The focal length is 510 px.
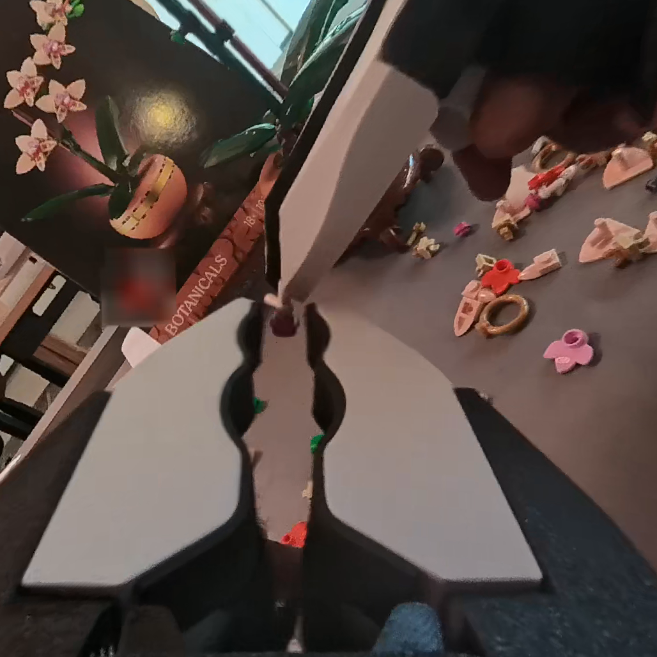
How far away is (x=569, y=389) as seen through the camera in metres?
0.174

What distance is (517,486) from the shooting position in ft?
0.256

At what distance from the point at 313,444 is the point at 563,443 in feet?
0.355

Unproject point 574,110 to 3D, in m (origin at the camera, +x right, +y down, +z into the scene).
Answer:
(0.054, -0.049, 0.123)

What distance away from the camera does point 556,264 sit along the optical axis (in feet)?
0.669

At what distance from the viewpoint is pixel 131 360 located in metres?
0.518

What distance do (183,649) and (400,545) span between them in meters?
0.030

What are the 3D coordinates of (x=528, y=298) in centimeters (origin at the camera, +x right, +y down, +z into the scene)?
(7.5, -1.1, 20.7)

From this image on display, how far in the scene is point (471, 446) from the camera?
84mm

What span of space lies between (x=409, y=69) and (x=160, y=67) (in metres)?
0.331

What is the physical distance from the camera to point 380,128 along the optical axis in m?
0.100

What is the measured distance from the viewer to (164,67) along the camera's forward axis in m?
0.363

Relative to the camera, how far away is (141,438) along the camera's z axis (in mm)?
82

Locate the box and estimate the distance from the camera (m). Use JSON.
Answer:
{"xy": [92, 124], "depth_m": 0.354}
